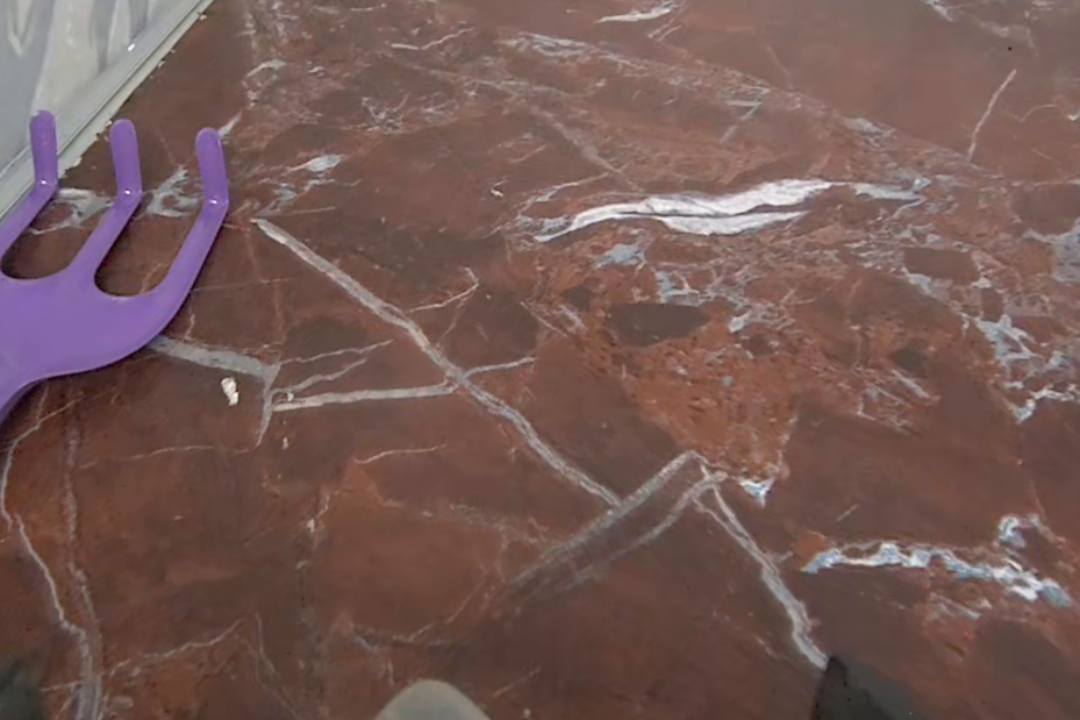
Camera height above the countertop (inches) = 7.1
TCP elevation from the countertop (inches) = 3.0
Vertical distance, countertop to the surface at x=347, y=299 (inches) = 0.0
